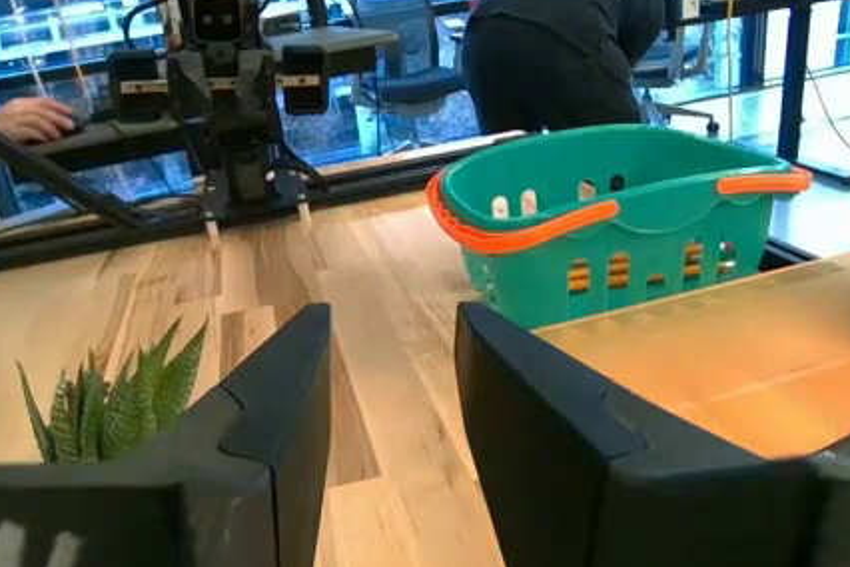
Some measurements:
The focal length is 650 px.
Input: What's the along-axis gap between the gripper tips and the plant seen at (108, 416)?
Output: The plant seen at (108, 416) is 10.6cm ahead.
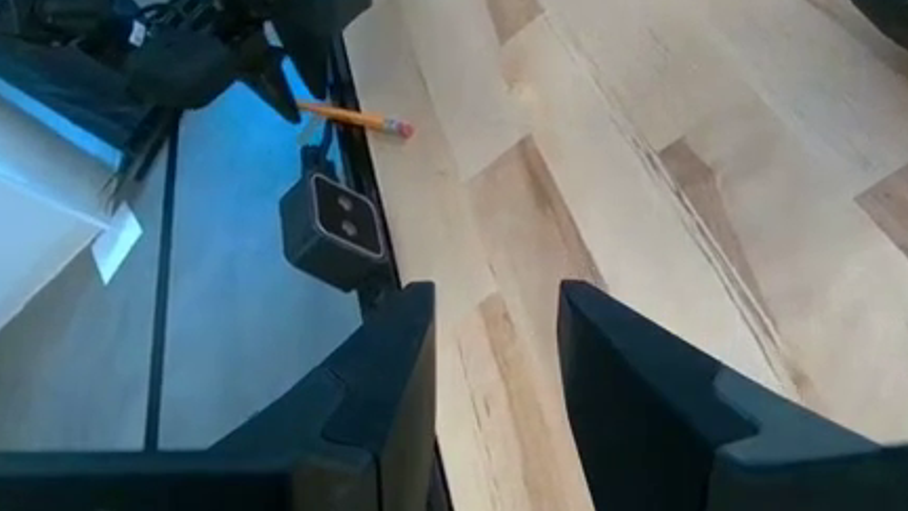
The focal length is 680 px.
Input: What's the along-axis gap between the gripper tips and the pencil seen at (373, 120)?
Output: The pencil seen at (373, 120) is 31.4cm ahead.
